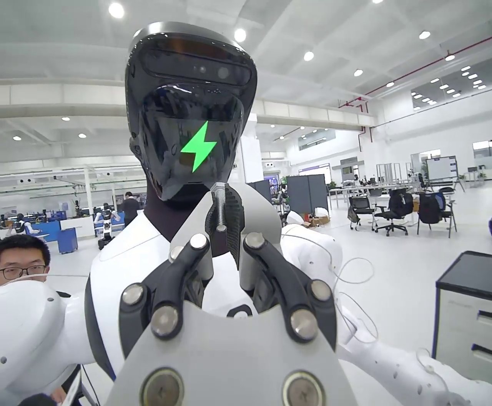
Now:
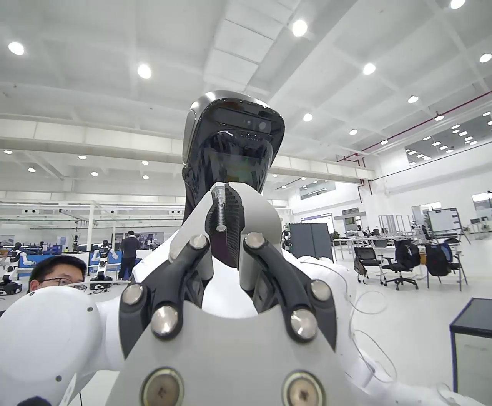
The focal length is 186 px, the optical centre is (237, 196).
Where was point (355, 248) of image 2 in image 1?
[350, 198]
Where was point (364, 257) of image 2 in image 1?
[359, 205]
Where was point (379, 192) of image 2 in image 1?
[379, 140]
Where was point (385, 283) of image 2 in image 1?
[376, 230]
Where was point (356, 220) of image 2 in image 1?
[353, 170]
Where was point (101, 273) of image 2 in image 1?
[107, 234]
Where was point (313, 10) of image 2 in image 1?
out of view
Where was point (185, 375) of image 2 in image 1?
on the gripper
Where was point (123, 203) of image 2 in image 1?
[117, 164]
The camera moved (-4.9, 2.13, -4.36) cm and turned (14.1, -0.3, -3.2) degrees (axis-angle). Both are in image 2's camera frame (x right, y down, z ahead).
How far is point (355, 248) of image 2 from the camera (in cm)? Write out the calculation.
Match in image 1: (350, 198)
Lens distortion: too large to triangulate
Estimated depth ≈ 342.0 cm
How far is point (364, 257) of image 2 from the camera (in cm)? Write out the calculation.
Match in image 1: (359, 205)
Lens distortion: too large to triangulate
Estimated depth ≈ 322.8 cm
